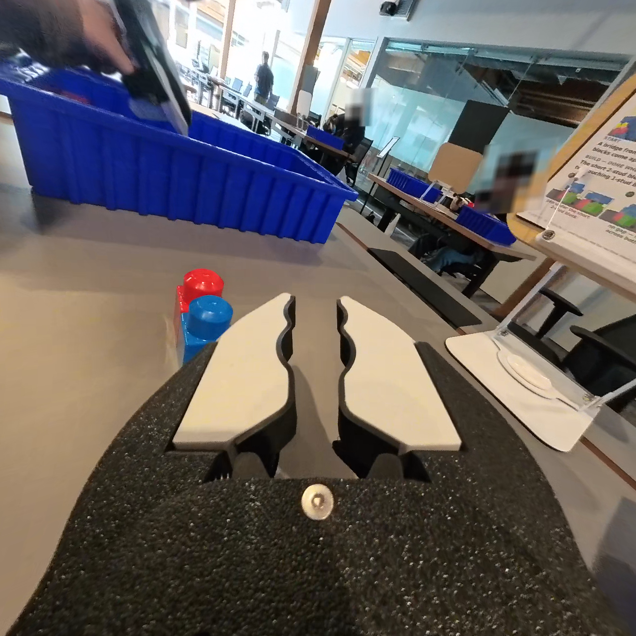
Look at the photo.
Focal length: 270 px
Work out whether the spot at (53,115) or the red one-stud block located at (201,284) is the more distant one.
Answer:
I'd go with the spot at (53,115).
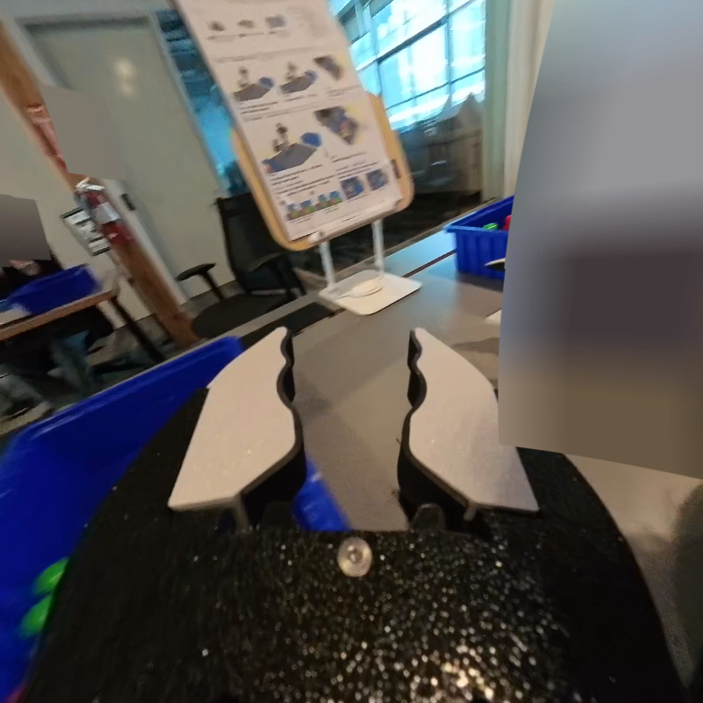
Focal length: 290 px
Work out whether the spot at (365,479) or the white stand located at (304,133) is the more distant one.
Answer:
I'd go with the white stand located at (304,133).
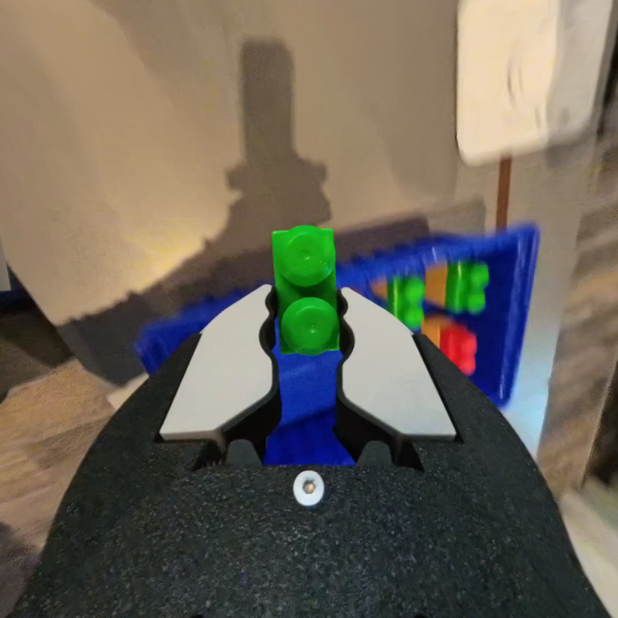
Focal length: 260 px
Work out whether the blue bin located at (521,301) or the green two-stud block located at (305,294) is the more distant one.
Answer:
I'd go with the blue bin.
